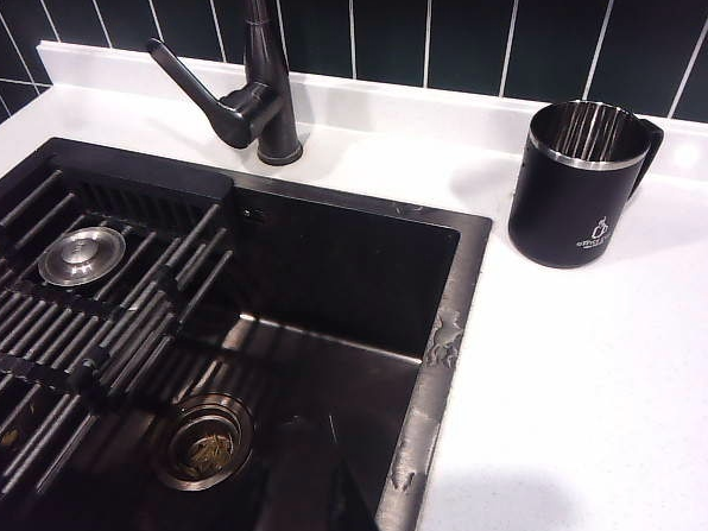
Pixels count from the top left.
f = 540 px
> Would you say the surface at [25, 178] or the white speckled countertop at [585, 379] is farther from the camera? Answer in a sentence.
Given the surface at [25, 178] and the white speckled countertop at [585, 379], the farther one from the lens is the surface at [25, 178].
